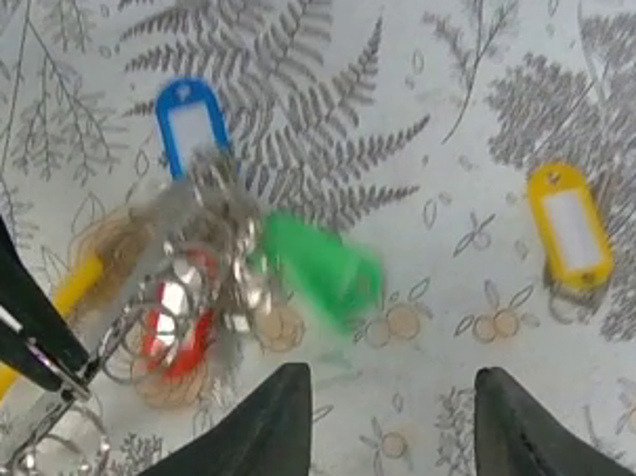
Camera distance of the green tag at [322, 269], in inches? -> 11.1
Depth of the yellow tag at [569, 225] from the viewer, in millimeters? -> 290
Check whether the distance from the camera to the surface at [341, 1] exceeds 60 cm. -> nope
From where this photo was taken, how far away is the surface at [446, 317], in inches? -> 11.3
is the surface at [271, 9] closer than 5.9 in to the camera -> nope
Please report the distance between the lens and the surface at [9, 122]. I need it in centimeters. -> 30.9
